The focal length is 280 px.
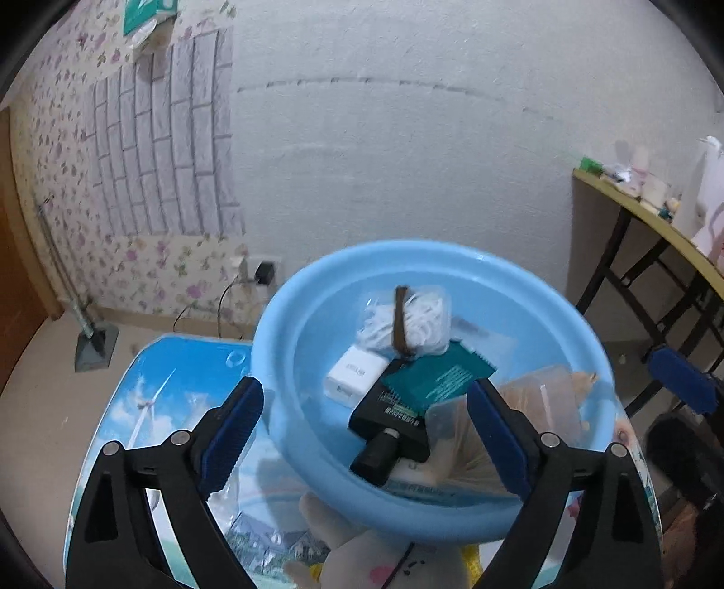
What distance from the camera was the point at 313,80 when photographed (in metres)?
0.460

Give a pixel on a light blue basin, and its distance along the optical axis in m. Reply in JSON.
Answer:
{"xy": [280, 317], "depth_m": 0.177}

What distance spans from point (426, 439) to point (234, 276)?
808mm

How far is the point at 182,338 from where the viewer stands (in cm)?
27.7

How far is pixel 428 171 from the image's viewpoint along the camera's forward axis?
0.594 meters

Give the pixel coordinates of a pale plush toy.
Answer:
(385, 557)

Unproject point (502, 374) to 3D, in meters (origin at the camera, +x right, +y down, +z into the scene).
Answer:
(0.127, 0.066, 0.228)

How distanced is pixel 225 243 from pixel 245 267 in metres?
0.096

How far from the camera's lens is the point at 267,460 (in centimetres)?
18.2

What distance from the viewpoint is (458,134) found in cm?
52.8

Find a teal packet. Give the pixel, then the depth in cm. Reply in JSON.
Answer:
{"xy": [434, 380], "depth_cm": 19.9}

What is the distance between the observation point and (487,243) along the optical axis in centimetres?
70.4

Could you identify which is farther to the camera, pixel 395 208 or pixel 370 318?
pixel 395 208

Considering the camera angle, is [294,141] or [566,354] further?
[294,141]

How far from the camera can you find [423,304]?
0.733 feet

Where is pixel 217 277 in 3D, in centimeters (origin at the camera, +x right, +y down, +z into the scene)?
(-47.5, -8.2, 81.4)

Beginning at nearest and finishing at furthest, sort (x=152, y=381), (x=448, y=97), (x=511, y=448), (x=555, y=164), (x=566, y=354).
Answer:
(x=511, y=448) → (x=566, y=354) → (x=152, y=381) → (x=448, y=97) → (x=555, y=164)

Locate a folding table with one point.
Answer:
[634,208]

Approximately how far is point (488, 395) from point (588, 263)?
0.956 metres

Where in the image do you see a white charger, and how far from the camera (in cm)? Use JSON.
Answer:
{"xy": [352, 374], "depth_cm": 21.8}

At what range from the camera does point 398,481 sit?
147mm

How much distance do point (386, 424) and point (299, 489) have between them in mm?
85
